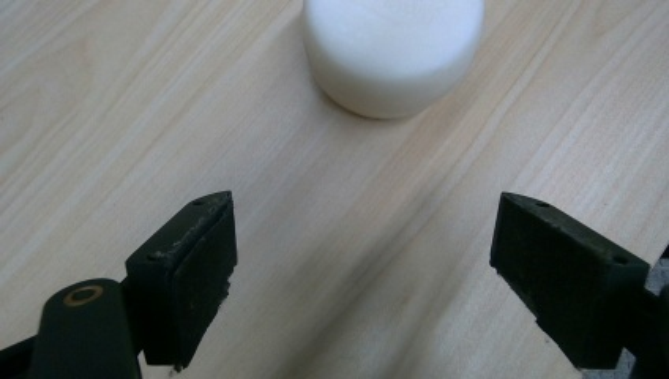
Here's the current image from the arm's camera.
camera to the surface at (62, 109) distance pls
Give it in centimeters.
15.2cm
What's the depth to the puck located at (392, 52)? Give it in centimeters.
11.1cm
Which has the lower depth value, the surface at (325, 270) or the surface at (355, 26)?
The surface at (355, 26)
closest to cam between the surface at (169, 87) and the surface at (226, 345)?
The surface at (226, 345)
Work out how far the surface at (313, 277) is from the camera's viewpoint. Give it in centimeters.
13.4cm
